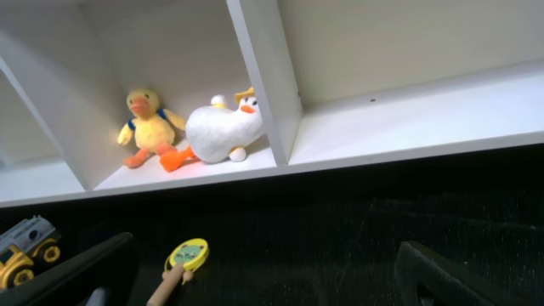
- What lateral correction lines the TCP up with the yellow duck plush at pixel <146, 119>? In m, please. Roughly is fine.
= left: 0.21
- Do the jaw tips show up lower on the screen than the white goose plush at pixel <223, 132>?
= Yes.
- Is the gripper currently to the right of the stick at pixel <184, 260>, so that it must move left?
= Yes.
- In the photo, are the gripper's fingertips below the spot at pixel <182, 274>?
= No.
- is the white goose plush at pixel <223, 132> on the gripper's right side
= No.
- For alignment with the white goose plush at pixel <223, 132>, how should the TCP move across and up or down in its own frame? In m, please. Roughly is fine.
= left: 0.06 / down: 0.07
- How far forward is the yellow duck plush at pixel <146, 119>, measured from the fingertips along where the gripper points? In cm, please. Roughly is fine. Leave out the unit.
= 36
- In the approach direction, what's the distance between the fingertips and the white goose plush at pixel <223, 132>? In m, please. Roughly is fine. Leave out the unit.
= 0.25
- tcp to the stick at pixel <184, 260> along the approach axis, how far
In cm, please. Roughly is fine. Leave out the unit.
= 16
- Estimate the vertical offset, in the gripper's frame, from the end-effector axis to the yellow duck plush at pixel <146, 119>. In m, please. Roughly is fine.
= down: 0.09
